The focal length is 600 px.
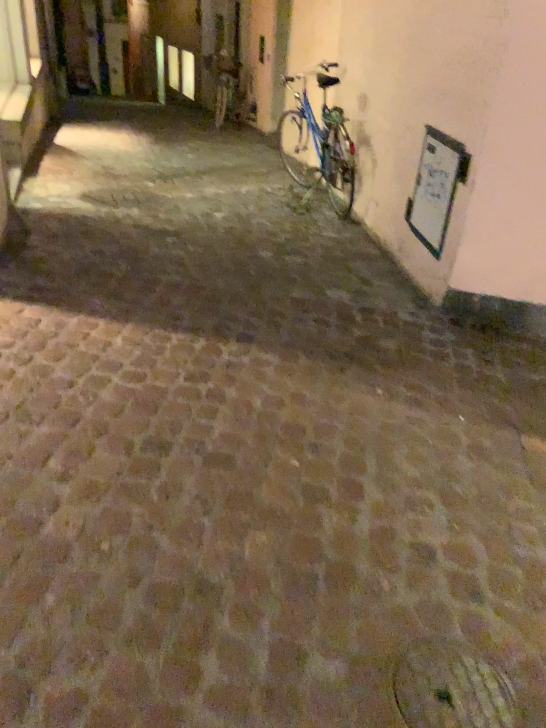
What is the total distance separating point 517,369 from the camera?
8.53 ft

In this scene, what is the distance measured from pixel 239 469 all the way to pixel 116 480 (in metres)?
0.37

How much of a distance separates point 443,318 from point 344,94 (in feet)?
8.96

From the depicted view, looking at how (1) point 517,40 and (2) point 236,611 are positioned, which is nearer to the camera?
(2) point 236,611

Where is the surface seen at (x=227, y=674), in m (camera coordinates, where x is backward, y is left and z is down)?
(-1.31, 0.10, 0.69)

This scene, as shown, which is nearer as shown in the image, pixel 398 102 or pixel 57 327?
pixel 57 327

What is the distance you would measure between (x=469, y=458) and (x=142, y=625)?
3.99 ft

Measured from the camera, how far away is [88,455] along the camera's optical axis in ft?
6.09

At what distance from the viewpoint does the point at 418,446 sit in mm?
2078

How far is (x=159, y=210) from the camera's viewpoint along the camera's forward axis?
438 cm

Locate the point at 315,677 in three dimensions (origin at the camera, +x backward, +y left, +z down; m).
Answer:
(-1.33, -0.10, 0.71)

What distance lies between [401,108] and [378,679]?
3.12 meters

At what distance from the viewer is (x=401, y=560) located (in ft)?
5.38

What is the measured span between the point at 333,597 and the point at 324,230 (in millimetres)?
3107

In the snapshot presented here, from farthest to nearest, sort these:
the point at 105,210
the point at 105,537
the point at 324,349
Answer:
the point at 105,210 → the point at 324,349 → the point at 105,537

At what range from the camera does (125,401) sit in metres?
2.12

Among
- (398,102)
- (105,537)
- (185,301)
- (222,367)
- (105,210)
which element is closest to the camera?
(105,537)

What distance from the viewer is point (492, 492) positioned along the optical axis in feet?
6.32

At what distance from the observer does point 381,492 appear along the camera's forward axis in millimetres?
1858

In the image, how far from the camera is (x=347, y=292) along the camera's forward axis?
3.16m

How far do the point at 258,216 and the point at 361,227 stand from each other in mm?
774

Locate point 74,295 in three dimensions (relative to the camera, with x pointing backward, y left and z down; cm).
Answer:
(-283, 93, -28)
